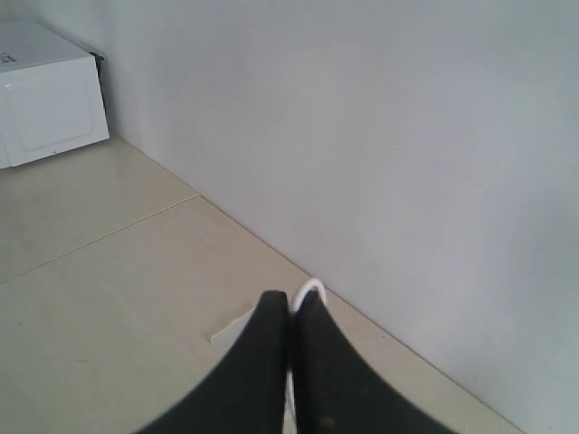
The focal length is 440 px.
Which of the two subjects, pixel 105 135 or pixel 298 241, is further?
pixel 105 135

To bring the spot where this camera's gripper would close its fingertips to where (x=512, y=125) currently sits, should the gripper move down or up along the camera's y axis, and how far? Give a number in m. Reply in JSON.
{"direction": "up", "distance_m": 0.120}

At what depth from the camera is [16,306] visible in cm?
83.2

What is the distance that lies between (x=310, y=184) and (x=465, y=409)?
449 millimetres

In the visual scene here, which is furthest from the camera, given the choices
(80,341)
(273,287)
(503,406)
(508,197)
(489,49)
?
(273,287)

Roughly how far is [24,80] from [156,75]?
340mm

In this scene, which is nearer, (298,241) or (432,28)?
(432,28)

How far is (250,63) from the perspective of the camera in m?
0.81

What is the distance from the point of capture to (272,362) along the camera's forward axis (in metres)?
0.08

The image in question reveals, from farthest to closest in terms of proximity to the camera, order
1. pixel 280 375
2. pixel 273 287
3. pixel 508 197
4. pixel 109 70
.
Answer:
1. pixel 109 70
2. pixel 273 287
3. pixel 508 197
4. pixel 280 375

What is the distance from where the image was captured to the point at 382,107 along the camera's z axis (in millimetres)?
643

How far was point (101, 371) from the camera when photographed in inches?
29.01

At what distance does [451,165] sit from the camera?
1.967 feet

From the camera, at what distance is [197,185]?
1151 mm

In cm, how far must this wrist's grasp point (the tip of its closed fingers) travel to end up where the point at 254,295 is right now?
78.8

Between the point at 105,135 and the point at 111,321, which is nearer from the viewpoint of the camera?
the point at 111,321

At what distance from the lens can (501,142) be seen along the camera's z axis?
54.0 cm

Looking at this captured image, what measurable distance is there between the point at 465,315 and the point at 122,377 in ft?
1.81

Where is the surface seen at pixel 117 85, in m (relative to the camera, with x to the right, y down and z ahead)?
(-0.479, -0.319, 1.260)

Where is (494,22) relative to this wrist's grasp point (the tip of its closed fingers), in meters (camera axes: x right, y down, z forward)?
(0.224, -0.227, 0.371)

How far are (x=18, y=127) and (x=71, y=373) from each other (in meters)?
0.72

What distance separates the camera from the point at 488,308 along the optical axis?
2.132 feet

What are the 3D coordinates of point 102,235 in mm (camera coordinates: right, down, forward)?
(-416, 82, 1007)

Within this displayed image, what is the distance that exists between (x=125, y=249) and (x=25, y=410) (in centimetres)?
36.7

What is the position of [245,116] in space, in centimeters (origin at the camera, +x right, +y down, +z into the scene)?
(-8.4, -16.5, 88.8)

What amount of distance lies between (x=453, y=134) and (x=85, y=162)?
1028 millimetres

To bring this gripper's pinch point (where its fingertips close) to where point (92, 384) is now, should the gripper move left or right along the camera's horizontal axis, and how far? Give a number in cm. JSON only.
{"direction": "left", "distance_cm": 31.2}
